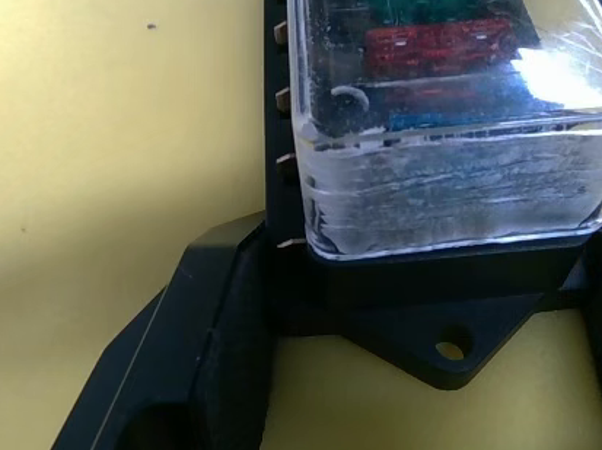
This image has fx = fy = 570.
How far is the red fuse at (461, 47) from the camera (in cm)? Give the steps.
Real span: about 1.9 cm
Edges: (365, 56), (515, 43)
Apparent span = sqrt((515 - 365)^2 + (56 - 43)^2) = 151 px
Distance = focal length * real span / apparent span = 570 * 1.9 / 151 = 7.2 cm
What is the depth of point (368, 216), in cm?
7.0
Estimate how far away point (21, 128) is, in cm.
11.9
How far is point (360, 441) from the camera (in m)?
0.084
